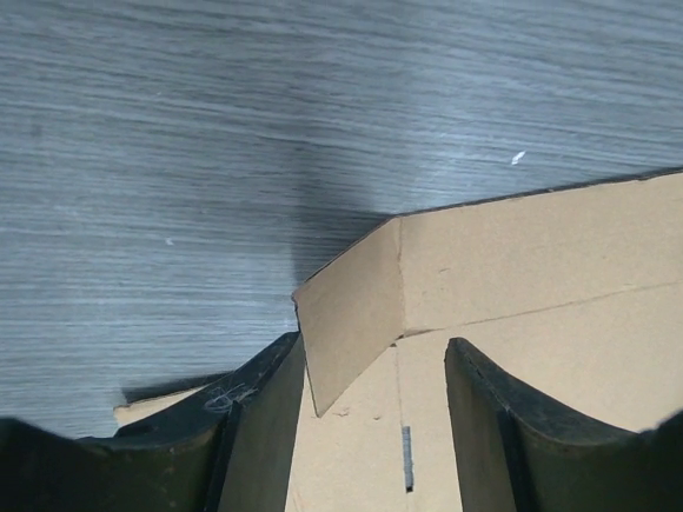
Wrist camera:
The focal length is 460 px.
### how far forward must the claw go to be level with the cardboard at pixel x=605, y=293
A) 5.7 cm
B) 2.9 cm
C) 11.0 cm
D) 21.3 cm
A

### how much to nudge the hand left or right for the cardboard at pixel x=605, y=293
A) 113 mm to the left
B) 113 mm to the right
B

